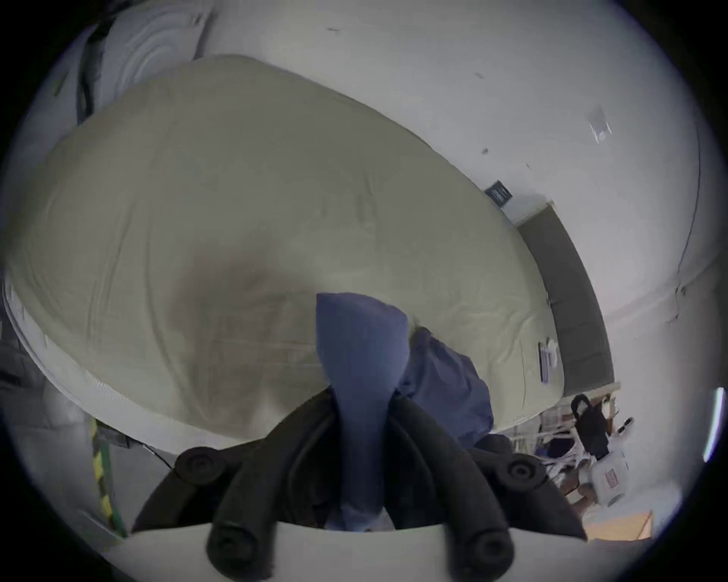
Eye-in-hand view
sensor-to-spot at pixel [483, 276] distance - 56.2 centimeters.
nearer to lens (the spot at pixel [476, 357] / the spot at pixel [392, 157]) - The spot at pixel [476, 357].
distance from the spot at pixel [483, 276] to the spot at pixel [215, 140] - 73.1 centimeters.
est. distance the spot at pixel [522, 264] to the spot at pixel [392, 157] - 80.2 centimeters.
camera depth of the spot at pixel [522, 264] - 86.8 centimeters.
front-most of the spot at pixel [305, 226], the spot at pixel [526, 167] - The spot at pixel [305, 226].
